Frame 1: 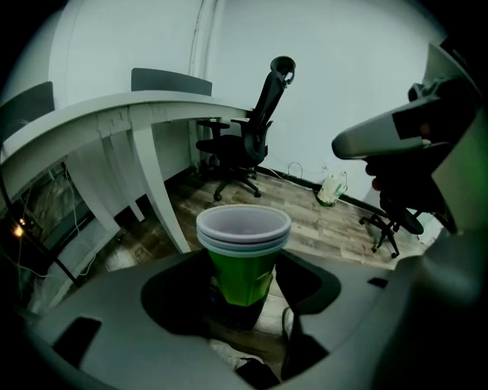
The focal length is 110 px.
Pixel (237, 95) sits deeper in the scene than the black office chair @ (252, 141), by twenty-five centimetres.
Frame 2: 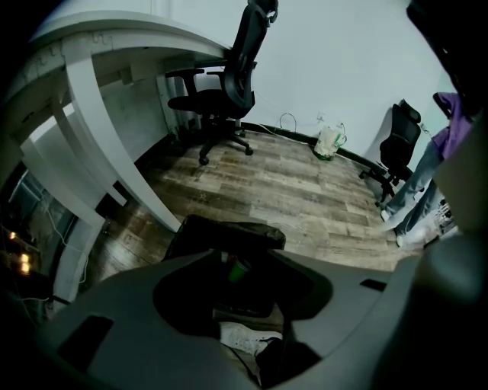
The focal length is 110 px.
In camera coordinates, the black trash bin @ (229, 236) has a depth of thirty centimetres.
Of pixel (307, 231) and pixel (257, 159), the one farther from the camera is pixel (257, 159).
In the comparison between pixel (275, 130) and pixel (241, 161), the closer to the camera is pixel (241, 161).
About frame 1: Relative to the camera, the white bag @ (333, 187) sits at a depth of one hundred four centimetres.
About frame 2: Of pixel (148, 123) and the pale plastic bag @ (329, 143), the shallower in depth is pixel (148, 123).
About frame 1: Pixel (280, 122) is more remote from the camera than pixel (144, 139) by ninety-two centimetres.
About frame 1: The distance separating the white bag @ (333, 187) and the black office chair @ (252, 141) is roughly ninety-seven centimetres.
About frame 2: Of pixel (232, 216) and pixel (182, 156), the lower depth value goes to pixel (232, 216).
